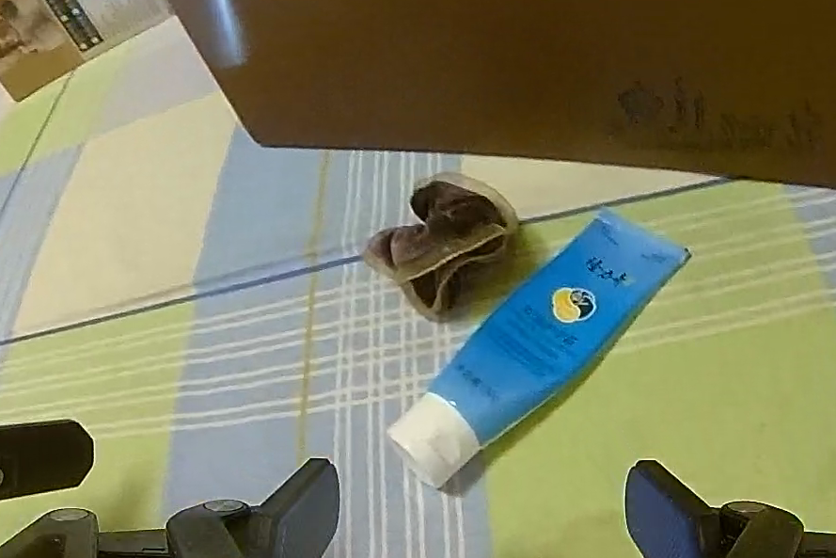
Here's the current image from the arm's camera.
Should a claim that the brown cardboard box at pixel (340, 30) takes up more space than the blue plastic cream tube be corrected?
no
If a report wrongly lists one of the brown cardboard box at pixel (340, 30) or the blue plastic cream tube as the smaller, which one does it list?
the brown cardboard box
